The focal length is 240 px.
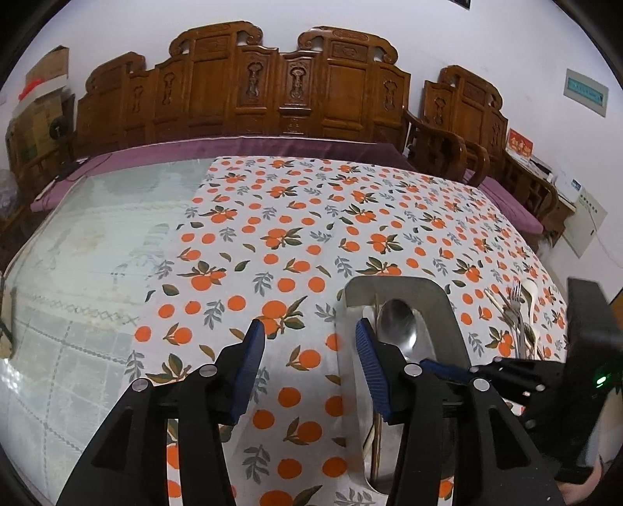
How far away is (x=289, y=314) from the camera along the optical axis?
26.6 cm

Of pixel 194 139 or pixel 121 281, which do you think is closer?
pixel 121 281

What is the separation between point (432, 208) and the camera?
48.2 centimetres

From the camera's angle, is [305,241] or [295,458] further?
[305,241]

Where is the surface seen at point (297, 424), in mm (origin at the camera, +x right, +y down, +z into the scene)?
(-12, 145, 182)

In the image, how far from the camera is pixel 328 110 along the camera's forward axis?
40.57 inches

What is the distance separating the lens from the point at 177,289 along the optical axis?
268 mm

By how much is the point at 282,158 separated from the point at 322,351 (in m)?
0.500

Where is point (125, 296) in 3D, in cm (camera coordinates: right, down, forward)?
(-25.1, 4.2, 25.2)

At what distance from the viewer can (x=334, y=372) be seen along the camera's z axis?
0.733 ft

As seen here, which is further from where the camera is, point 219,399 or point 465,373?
point 465,373

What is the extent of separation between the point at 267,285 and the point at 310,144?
2.959 feet

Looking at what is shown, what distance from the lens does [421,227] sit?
42.3cm

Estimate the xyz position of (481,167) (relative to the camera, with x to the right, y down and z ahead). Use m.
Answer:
(0.641, -0.368, 0.678)

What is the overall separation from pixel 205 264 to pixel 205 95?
115.0cm

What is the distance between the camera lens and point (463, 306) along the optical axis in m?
0.297

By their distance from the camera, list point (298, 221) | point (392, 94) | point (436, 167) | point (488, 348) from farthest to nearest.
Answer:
1. point (392, 94)
2. point (436, 167)
3. point (298, 221)
4. point (488, 348)

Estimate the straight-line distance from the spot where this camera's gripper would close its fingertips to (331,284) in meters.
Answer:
0.174

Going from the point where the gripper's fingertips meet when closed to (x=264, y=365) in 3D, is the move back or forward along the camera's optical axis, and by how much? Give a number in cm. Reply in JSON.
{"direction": "forward", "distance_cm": 9.0}

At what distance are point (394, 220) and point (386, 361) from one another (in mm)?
385

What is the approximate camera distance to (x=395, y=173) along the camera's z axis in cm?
59.4

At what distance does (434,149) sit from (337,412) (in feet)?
3.282

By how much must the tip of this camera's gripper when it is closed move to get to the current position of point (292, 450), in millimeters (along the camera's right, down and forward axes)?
(-16, 129, 34)

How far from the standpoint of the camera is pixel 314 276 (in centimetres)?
30.8

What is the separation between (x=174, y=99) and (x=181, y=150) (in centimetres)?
39.8

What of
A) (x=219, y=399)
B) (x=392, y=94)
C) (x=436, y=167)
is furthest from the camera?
(x=392, y=94)

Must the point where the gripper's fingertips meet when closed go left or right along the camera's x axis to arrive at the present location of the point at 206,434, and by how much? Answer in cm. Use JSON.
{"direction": "left", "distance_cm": 2.8}
